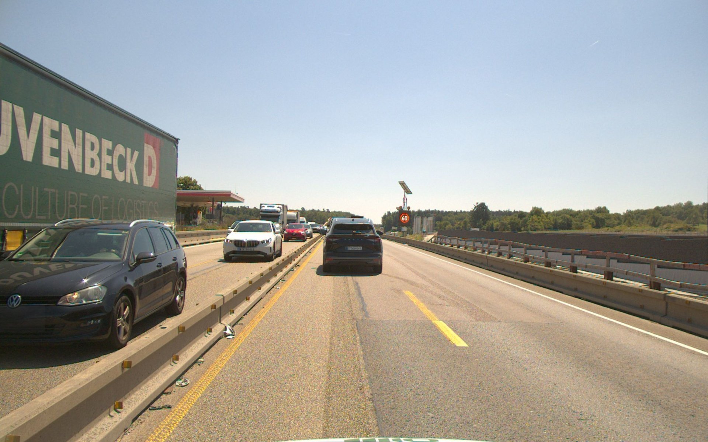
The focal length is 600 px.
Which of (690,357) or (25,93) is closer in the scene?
(690,357)

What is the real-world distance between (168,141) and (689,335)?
47.8 ft

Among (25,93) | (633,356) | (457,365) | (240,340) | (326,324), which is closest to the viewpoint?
(457,365)

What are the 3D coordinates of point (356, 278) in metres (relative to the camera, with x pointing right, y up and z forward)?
(-0.08, -1.60, 16.31)

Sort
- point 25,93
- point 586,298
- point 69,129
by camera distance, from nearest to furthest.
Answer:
point 25,93, point 69,129, point 586,298

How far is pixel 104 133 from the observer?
13160 mm

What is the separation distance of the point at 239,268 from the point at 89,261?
38.5ft

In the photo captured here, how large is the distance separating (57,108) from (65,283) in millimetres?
5350

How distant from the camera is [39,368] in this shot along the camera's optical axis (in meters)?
6.08

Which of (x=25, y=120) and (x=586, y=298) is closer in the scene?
(x=25, y=120)

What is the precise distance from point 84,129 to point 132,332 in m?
6.44

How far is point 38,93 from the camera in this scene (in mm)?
10346

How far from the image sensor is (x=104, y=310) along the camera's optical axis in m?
6.96

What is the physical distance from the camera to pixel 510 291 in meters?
14.0

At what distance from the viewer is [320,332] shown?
27.1 feet

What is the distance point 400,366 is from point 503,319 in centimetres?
379

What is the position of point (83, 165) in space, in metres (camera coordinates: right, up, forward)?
(-5.65, 1.01, 12.20)

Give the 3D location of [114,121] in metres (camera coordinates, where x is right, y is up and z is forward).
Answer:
(-5.69, 2.12, 13.82)

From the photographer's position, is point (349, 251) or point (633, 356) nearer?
point (633, 356)

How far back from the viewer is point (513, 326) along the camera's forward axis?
29.3 ft

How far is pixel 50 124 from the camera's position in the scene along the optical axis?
1076cm

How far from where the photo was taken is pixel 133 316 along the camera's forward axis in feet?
24.2

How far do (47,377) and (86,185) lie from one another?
7.34 m
